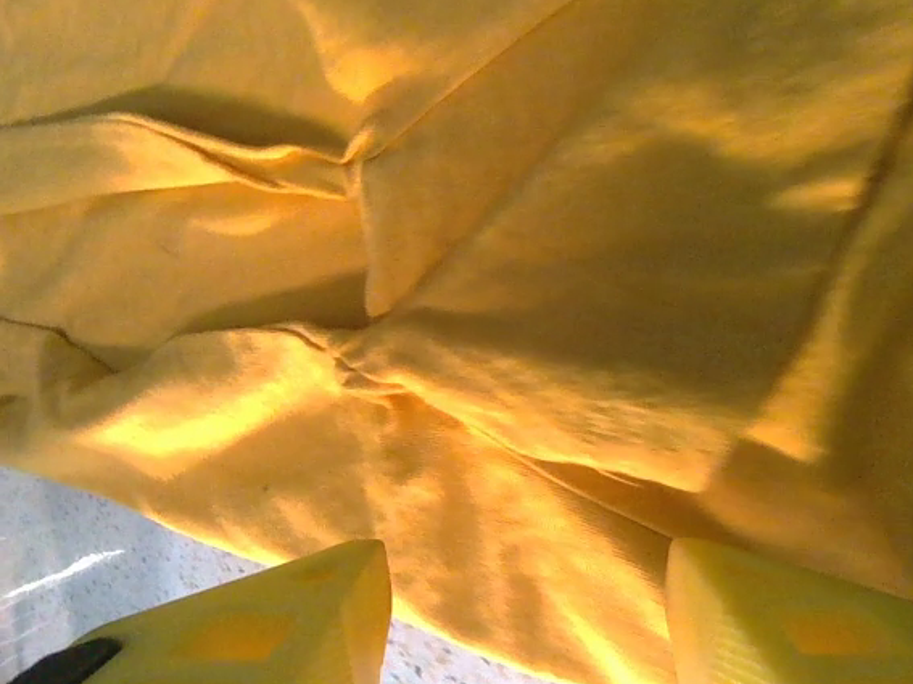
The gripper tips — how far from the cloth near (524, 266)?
2.2 inches
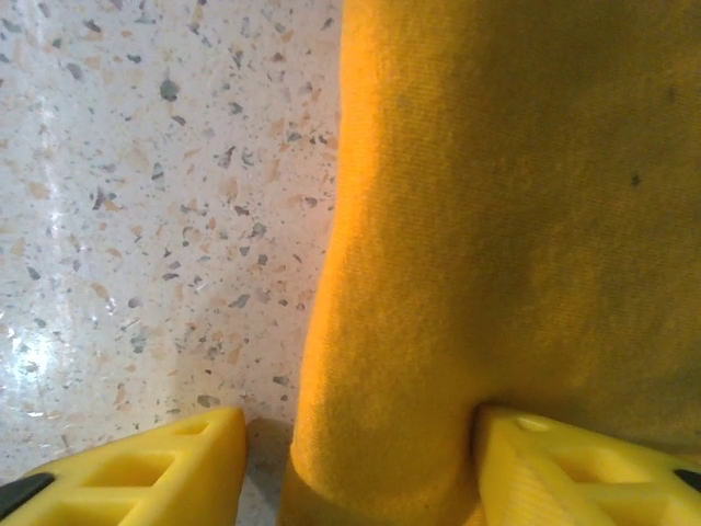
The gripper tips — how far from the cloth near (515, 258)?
1.9 inches
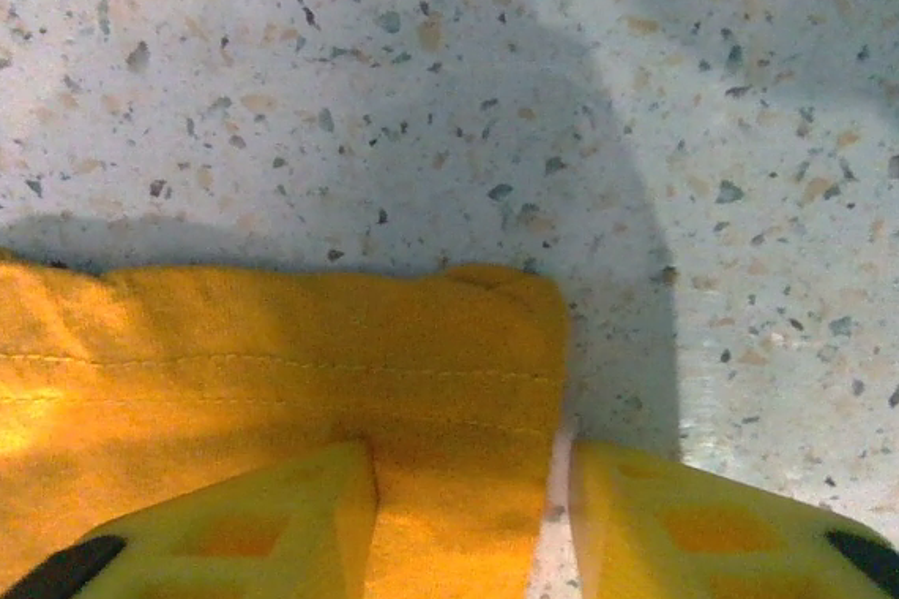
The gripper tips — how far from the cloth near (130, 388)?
2.0 inches
